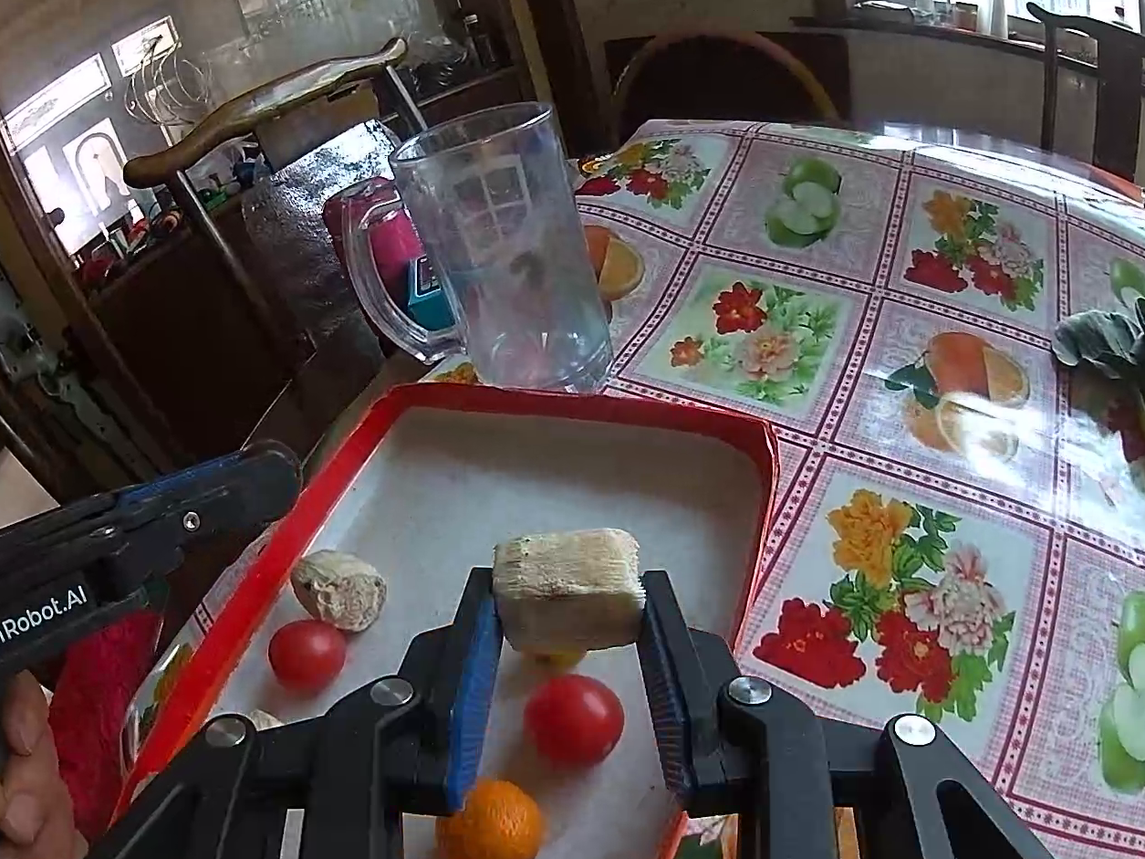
**Question:** Tell me: the flowered tablecloth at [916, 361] or the pale beige chunk, which is nearer the camera?
**Answer:** Looking at the flowered tablecloth and the pale beige chunk, the camera sits closer to the pale beige chunk.

**Question:** In this image, is the pale beige chunk narrower than 2.1 in?
**Answer:** Yes.

**Question:** Determine the distance from the pale beige chunk at [569, 589] to the flowered tablecloth. [inches]
**Answer:** The 3D distance between the pale beige chunk and the flowered tablecloth comes to 9.8 in.

